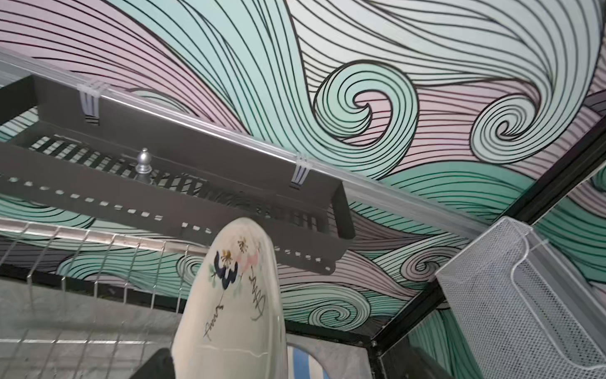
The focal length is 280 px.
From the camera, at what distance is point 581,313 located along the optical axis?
0.37 metres

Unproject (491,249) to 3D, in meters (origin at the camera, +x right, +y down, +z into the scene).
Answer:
(0.286, 0.086, 0.442)

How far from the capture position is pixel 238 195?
0.40 metres

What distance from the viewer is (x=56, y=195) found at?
25.6 centimetres

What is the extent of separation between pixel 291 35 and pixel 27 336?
601 millimetres

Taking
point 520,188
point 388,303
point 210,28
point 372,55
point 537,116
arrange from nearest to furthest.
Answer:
point 210,28 → point 372,55 → point 537,116 → point 520,188 → point 388,303

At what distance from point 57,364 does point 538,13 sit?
810 mm

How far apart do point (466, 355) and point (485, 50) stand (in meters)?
0.48

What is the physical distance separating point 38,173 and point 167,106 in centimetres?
17.1

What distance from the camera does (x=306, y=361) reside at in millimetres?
587

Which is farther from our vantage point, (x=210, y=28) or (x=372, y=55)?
(x=372, y=55)

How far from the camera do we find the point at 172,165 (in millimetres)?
378

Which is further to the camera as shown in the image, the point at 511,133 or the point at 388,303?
the point at 388,303

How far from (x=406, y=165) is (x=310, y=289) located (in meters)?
0.33

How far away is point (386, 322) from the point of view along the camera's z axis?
0.70m

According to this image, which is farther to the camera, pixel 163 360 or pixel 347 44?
pixel 347 44

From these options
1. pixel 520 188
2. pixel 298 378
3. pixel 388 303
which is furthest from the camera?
pixel 388 303

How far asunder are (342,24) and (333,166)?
6.97 inches

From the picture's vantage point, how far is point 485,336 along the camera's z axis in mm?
411

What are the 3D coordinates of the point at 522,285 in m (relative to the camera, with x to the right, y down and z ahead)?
(0.301, 0.124, 0.398)

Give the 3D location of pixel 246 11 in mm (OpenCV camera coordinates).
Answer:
(-65, -190, 325)

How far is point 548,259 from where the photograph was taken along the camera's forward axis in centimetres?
41.8

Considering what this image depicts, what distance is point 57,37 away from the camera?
322 mm
